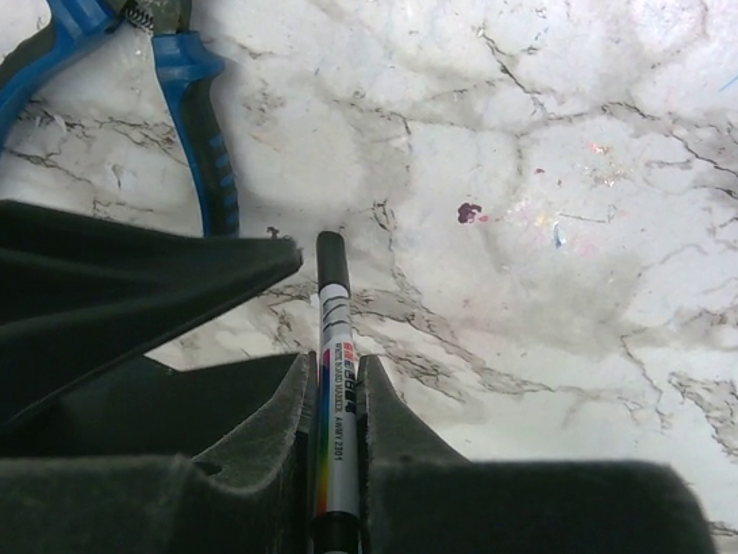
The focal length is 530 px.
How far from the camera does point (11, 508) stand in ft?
0.11

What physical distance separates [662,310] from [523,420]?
0.269 ft

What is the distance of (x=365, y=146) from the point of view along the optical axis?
201mm

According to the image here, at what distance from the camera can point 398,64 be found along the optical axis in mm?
186

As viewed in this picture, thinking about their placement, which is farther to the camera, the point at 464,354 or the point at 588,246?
the point at 464,354

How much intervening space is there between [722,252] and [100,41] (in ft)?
0.79

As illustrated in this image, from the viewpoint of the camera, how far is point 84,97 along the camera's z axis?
20.4cm

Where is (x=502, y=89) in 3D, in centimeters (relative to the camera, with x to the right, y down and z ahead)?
(4.6, -6.5, 18.6)

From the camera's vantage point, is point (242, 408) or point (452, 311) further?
point (452, 311)

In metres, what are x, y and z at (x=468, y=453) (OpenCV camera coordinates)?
(0.051, 0.091, 0.270)

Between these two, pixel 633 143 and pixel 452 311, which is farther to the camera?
pixel 452 311

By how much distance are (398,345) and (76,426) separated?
136 millimetres

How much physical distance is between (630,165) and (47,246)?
0.620 ft

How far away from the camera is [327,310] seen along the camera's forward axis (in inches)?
6.67

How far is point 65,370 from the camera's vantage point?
11.1 centimetres

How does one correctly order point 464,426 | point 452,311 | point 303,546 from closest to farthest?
point 303,546
point 452,311
point 464,426

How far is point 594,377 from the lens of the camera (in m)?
0.24

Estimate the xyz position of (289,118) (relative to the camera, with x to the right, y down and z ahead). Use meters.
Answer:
(-0.029, -0.059, 0.199)

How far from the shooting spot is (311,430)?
0.10 m

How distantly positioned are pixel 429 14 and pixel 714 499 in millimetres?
271

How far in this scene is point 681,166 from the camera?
191 millimetres

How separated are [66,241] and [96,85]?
95 mm

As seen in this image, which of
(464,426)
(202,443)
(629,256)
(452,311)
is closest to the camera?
(202,443)
